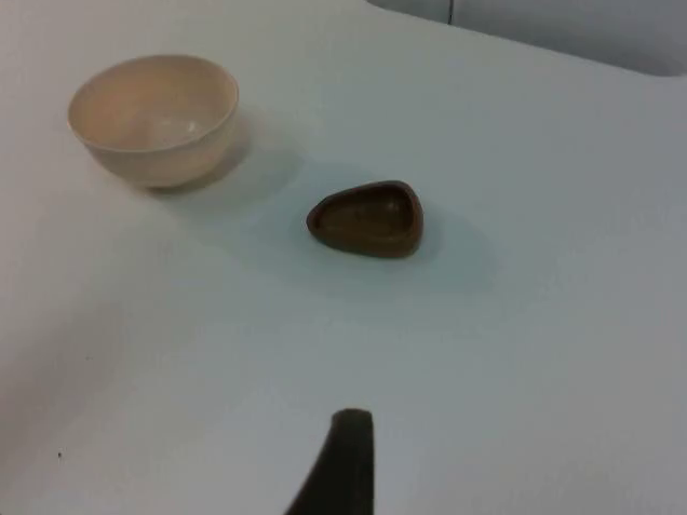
1. Quick one: depth of the spot at x=533, y=285 (cm)? Just the number.
50.9
2. Which has more distance from the camera: the spot at x=281, y=185 or the spot at x=152, y=469?
spot at x=281, y=185
3. What is the distance between the camera and the spot at x=558, y=104 (cm)? Just the number.
67.1
4. Give the 3D distance separating the spot at x=452, y=408 and the spot at x=533, y=285. Give it in cm. Just the number.
12.9
5. What's the z-distance of the spot at x=192, y=58 from the camera (cm)? Just the number.
62.0
6. Depth-wise, which is further back, the spot at x=452, y=408 or the spot at x=652, y=90?
spot at x=652, y=90
7. From the spot at x=152, y=469, how far is the spot at x=652, y=90 (cm)? Just the number.
59.4
